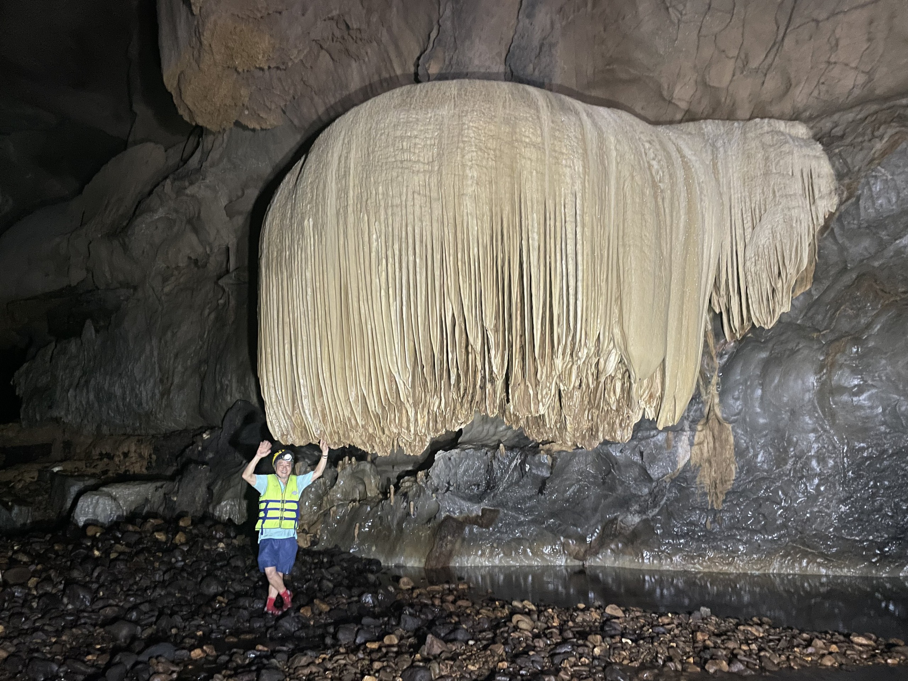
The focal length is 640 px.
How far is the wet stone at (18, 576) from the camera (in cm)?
423.8
